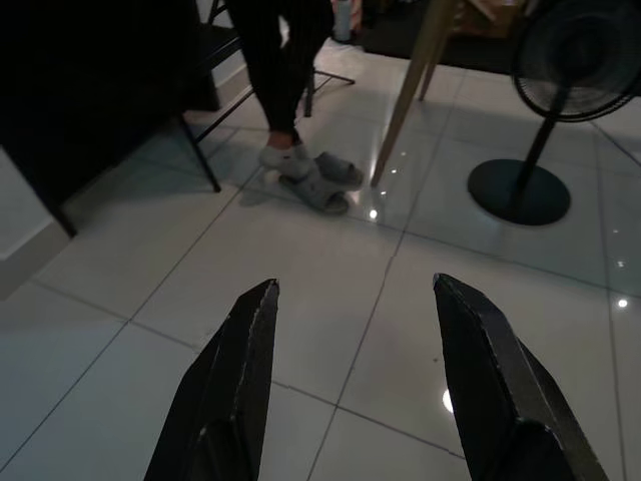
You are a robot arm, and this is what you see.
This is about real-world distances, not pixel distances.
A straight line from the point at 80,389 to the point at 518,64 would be 130.7 cm long.
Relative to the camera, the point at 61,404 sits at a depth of 90.4 cm.
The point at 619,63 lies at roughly 93.8 cm from the camera.
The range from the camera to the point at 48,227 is 112.7 cm.
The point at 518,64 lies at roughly 102.1 cm from the camera.
